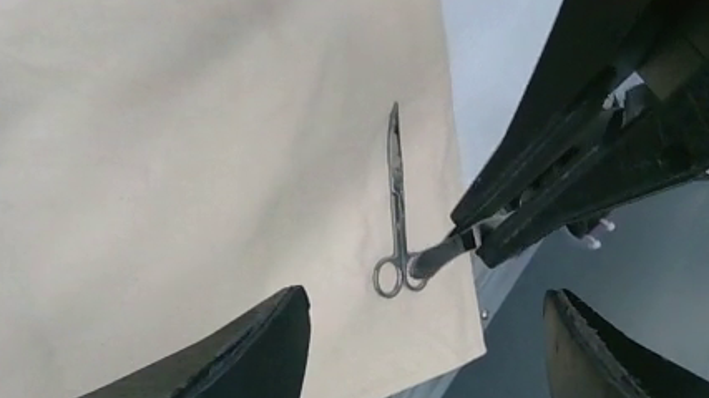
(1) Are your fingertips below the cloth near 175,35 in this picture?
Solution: yep
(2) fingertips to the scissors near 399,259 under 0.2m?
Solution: nope
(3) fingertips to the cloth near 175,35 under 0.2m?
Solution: nope
